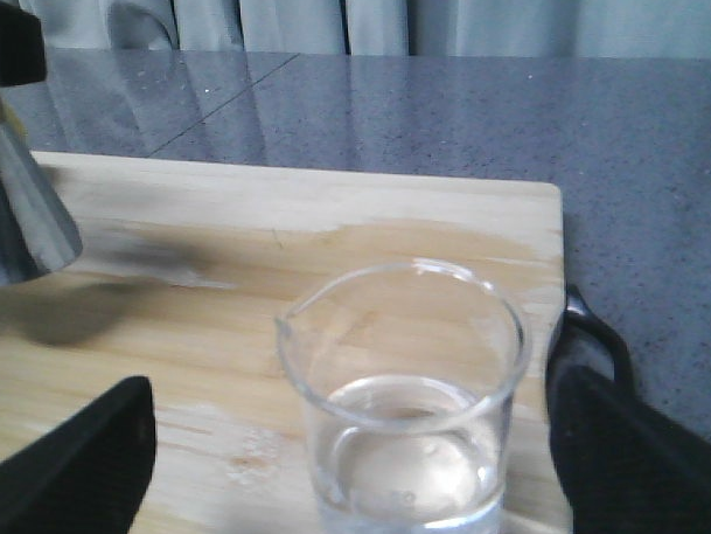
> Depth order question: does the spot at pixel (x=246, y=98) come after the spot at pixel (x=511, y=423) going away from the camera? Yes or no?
yes
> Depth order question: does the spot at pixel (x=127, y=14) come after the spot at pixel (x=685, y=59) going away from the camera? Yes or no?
yes
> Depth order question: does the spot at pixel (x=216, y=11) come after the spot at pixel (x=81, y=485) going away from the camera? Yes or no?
yes
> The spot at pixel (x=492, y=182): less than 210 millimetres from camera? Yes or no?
no
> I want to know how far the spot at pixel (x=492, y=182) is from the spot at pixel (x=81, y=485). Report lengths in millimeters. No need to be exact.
Just about 252 millimetres.
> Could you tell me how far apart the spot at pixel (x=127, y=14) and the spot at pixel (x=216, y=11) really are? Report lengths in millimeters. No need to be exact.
Roughly 109 millimetres in a straight line.
